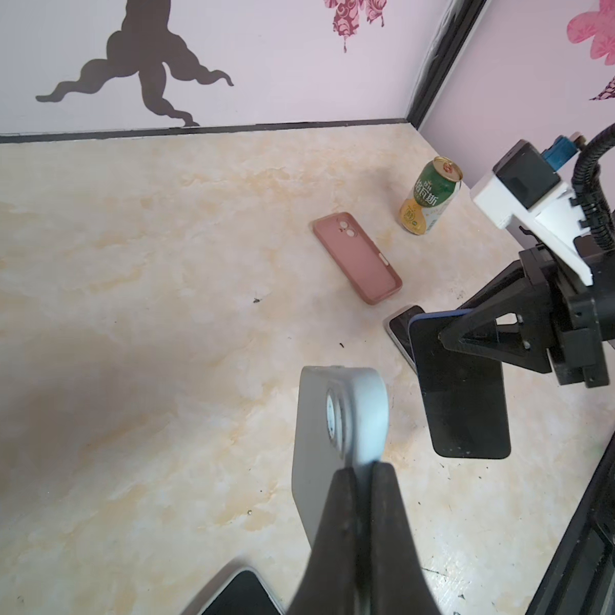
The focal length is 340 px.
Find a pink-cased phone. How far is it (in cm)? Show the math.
Pixel: (337, 229)
Edge pixels: (328, 216), (387, 297)
Size in pixels = √((387 − 328)² + (297 − 216)²) = 100 px
Actual size ≈ 15.4 cm
Distance = focal length × actual size ÷ size in pixels = 340 × 15.4 ÷ 100 = 52.4 cm
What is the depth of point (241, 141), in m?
0.566
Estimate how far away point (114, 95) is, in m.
0.469
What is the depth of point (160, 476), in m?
0.291
